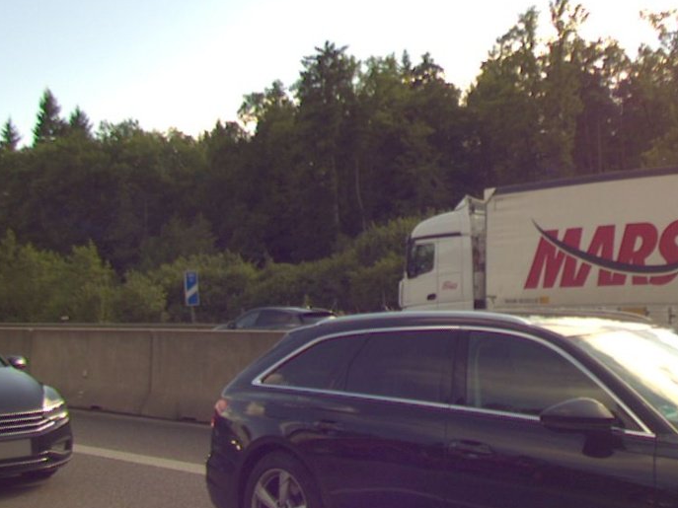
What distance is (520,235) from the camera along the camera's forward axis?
22.0m

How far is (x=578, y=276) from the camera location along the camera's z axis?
20.8m

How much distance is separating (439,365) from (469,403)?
0.64m

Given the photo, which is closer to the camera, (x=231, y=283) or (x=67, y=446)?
(x=67, y=446)

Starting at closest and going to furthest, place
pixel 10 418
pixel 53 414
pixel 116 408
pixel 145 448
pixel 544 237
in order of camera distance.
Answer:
pixel 10 418 < pixel 53 414 < pixel 145 448 < pixel 116 408 < pixel 544 237

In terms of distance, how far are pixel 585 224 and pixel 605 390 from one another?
52.7 ft

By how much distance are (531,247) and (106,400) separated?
10822mm

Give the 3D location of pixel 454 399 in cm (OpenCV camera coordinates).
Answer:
(57, 70, 477)

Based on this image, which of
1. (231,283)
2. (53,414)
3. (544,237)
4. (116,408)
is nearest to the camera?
(53,414)

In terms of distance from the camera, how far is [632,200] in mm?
19983

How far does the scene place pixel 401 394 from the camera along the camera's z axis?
5.08 meters

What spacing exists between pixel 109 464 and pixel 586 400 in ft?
19.6

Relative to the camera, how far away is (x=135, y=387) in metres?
14.1

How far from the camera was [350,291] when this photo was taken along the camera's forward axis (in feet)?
180

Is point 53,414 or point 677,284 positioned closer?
point 53,414

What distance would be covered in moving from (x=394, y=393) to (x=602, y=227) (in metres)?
16.3

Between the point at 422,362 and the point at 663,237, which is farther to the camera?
the point at 663,237

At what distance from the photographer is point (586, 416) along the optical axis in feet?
16.7

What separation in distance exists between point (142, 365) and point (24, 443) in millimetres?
6058

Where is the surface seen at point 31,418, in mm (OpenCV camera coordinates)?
(-2439, 1288, 8043)

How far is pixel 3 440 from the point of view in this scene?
7876 mm

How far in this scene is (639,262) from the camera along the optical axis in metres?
19.8

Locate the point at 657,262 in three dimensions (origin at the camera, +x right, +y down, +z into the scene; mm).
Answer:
(6491, 176, 19525)
